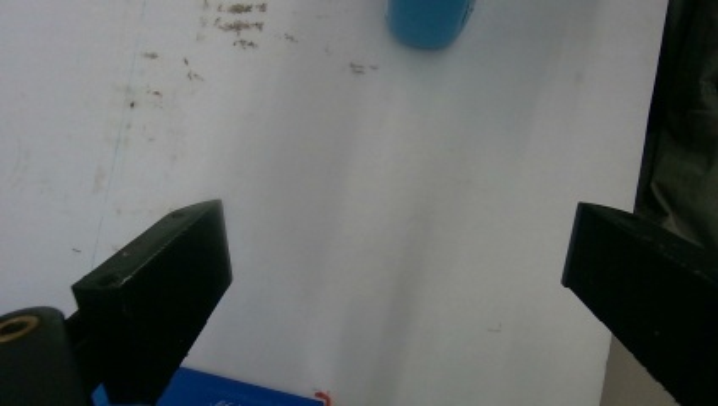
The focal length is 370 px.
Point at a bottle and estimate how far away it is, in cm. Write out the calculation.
Pixel: (427, 21)
Opposite edges: (388, 24), (464, 24)
Size in the image = 464 - 388 = 76 px
True size: about 4.0 cm
Distance from the camera = focal length * true size / size in the image = 370 * 4.0 / 76 = 19.5 cm
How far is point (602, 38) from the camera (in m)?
0.204
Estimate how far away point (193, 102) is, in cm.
21.8
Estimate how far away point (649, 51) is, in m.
0.203
